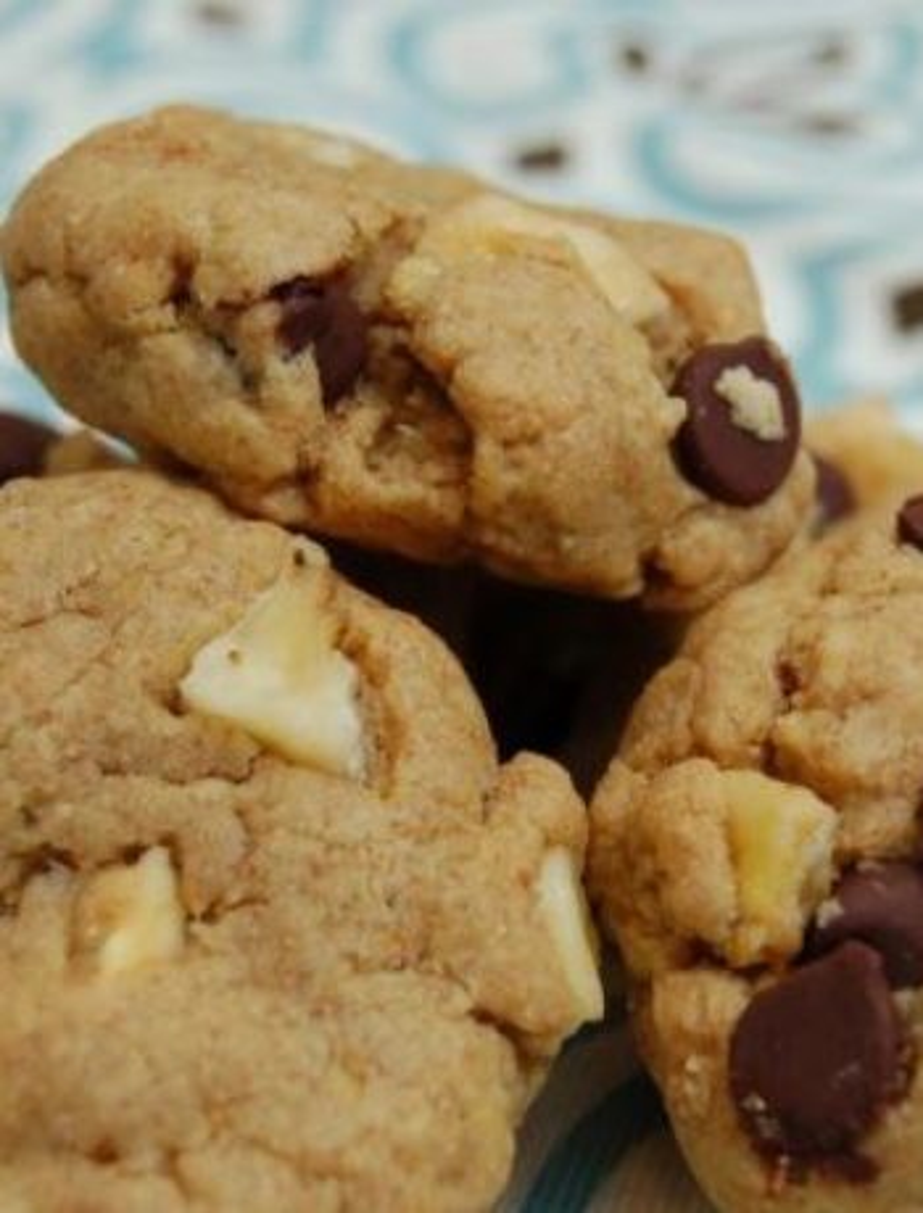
Question: Looking at this photo, what's the depth of the white chocolate chunk located at (531, 225)? Answer in cm. Round it. Number only.
Answer: 20

Question: Distance of the chocolate chip located at (818, 1056) from camera < 7 cm?
Answer: no

Question: Kindly provide the distance between the chocolate chip located at (818, 1056) and the cookie crumb located at (752, 404). Answer in cm. Round it. Number only.
Answer: 4

Question: what is distance of the cookie crumb located at (752, 404) to the camera
Answer in cm. Round it. Number only.
Answer: 20

Question: depth from camera for pixel (895, 692)
Answer in cm. Round it. Number only.
Answer: 19

Question: Give me the range from the camera to pixel (581, 808). Answer in cm. Round it. Number only.
Answer: 19

